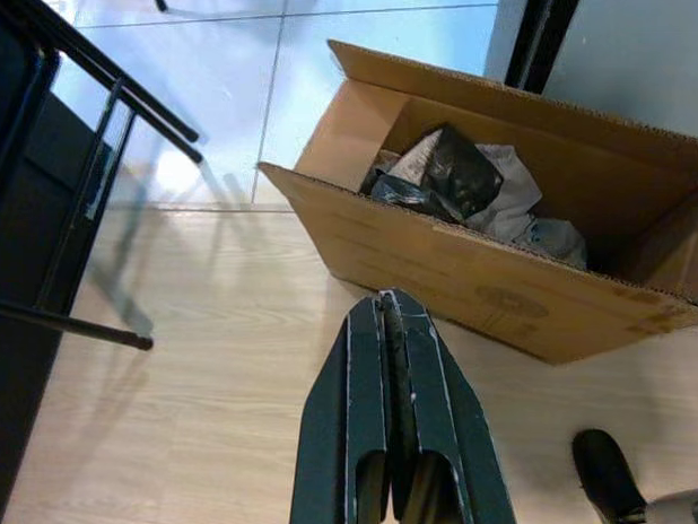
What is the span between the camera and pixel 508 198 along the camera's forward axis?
1.891 ft

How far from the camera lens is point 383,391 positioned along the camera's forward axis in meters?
0.073

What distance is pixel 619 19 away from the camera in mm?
406

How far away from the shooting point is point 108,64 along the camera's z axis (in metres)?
0.680

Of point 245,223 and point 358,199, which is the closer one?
point 358,199

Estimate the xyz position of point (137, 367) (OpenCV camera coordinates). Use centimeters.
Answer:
(-36.9, 18.4, 80.0)

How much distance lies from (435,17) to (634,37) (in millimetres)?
571

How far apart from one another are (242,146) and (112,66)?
0.874ft

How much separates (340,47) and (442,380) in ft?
1.591

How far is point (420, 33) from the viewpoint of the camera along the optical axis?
90.8cm

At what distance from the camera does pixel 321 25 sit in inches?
37.76

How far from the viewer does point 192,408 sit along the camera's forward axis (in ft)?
2.499

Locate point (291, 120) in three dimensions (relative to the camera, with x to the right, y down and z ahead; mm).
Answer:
(-112, -276, 896)

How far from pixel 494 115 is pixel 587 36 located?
0.110 metres

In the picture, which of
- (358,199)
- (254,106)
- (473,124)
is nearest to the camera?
(358,199)

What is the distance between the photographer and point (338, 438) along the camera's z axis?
67 millimetres
